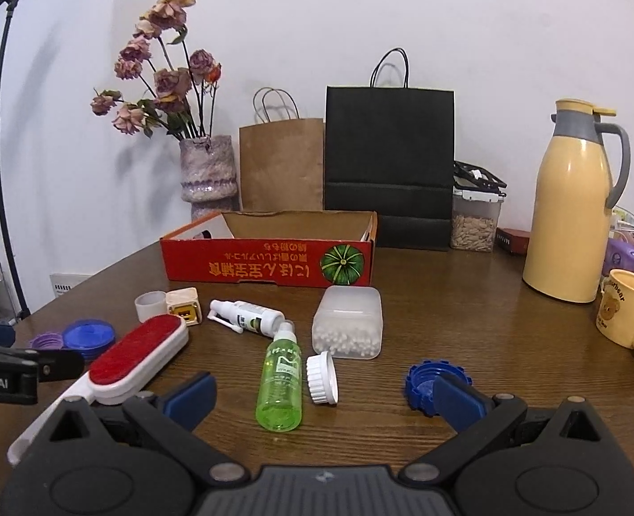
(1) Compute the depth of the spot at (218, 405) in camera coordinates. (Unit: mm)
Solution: 239 millimetres
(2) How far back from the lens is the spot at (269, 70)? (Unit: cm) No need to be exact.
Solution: 70 centimetres
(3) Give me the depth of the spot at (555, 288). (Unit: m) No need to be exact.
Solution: 0.40 metres
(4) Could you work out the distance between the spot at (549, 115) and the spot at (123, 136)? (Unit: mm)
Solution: 1138 millimetres
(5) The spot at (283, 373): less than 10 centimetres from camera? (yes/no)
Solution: No
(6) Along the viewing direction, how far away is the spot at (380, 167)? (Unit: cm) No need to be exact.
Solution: 62 centimetres
